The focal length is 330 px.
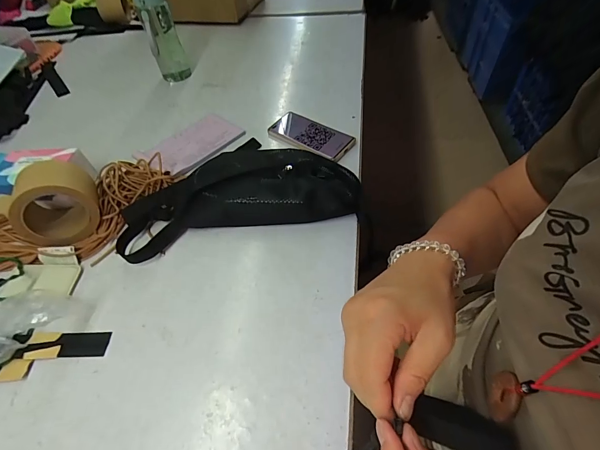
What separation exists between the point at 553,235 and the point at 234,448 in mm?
349

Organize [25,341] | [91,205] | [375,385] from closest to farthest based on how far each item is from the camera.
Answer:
[375,385] < [25,341] < [91,205]

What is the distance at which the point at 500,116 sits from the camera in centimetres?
173.3

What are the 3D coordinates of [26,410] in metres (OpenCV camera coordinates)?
(-0.312, 0.211, 0.370)

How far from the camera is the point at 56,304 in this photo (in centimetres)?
41.9

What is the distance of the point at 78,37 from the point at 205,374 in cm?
113.5

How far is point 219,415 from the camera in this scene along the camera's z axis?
355mm

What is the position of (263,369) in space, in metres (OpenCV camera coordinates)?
(-0.042, 0.169, 0.381)

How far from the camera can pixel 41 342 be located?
0.410m

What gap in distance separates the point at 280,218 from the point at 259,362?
212 mm

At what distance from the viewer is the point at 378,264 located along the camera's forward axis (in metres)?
0.566

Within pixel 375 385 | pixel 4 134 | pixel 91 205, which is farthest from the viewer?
pixel 4 134

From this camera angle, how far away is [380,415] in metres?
0.209

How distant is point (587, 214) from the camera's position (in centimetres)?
21.7

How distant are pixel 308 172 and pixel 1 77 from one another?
2.648ft

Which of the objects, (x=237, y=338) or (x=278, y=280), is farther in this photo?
(x=278, y=280)

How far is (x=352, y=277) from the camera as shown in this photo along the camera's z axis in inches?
17.62

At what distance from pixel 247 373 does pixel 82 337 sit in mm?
222

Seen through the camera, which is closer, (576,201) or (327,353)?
(576,201)

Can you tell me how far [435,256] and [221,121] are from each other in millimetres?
543

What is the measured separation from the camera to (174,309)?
435 mm

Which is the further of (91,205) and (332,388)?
(91,205)

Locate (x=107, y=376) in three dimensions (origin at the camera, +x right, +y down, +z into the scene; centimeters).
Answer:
(-23.0, 18.0, 38.8)
